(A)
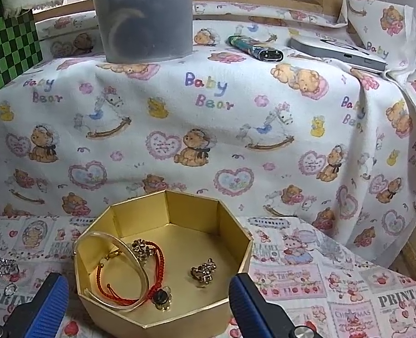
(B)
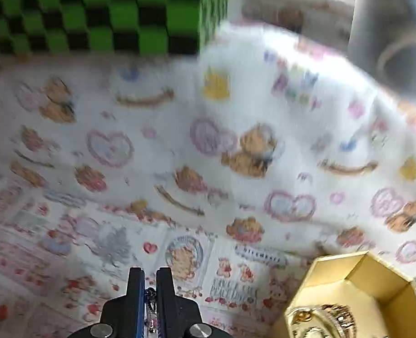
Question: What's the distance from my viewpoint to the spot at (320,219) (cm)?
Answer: ~18.7 centimetres.

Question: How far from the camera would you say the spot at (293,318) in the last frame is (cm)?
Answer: ~16.8 centimetres.

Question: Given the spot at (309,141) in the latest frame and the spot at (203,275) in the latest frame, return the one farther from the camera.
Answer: The spot at (203,275) in the latest frame.

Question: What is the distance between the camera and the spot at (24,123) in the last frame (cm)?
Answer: ~18.3 centimetres.

